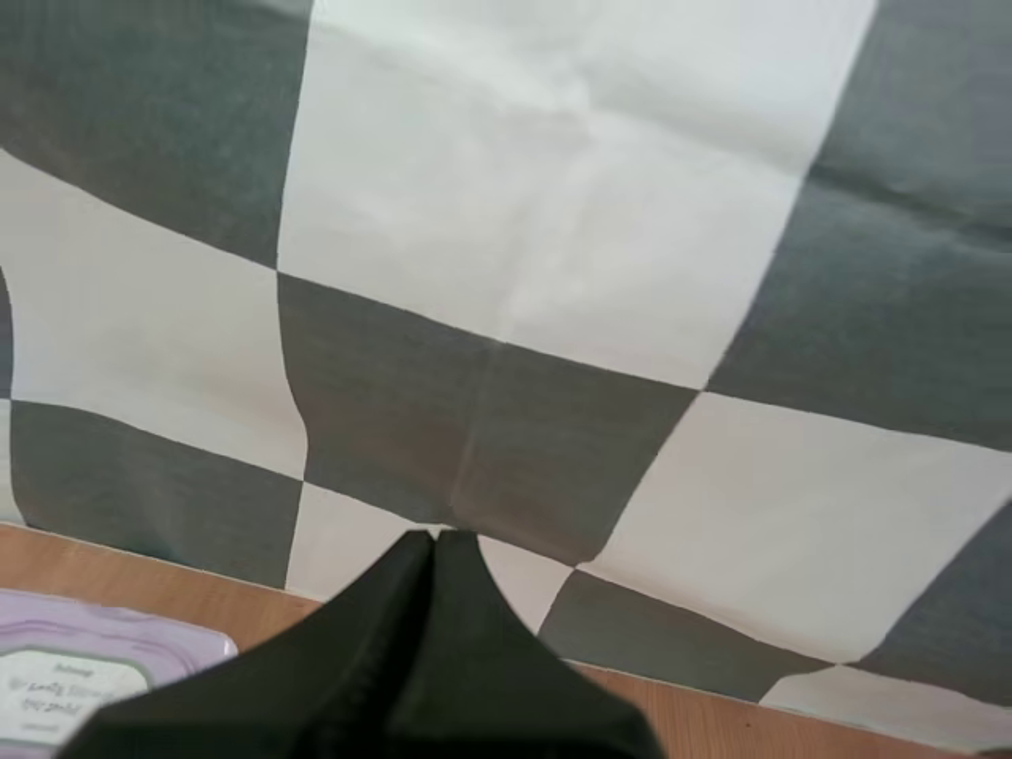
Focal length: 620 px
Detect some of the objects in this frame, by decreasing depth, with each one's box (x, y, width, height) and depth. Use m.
1. purple wet wipes pack: [0, 590, 237, 169], 0.231 m
2. checkered cloth: [0, 0, 1012, 750], 0.188 m

